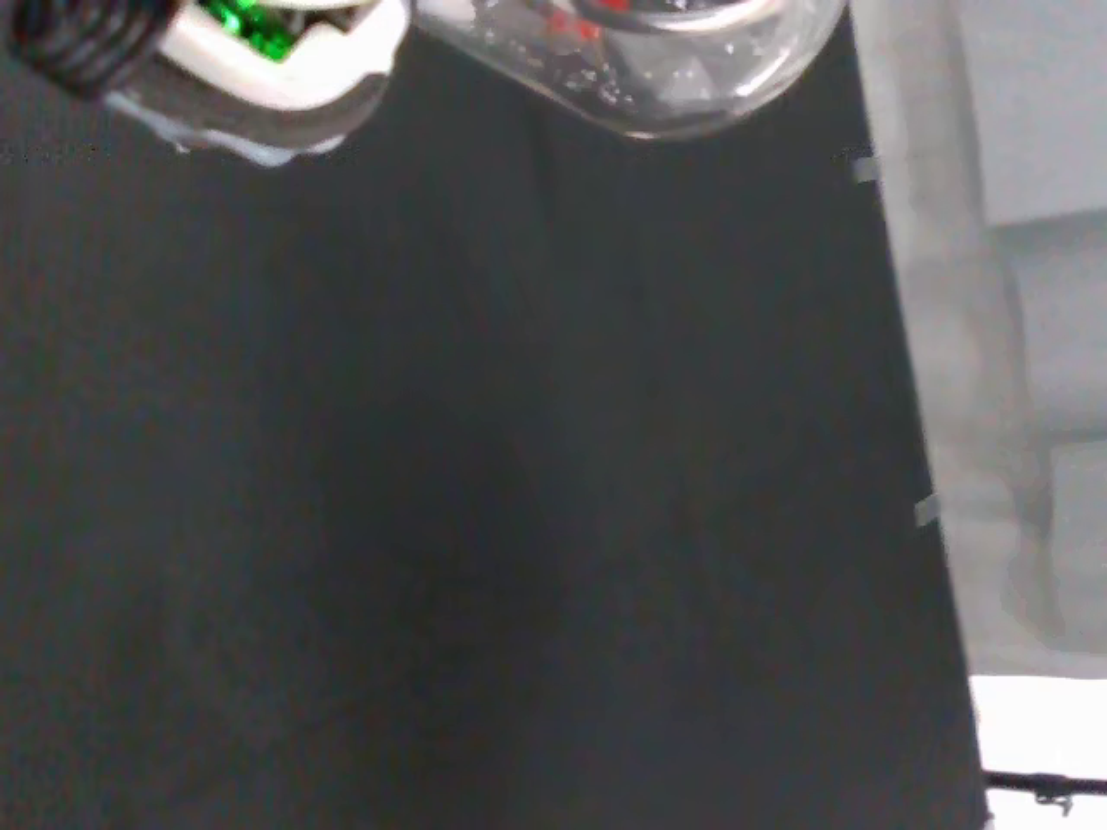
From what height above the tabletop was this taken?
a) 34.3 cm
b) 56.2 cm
a) 34.3 cm
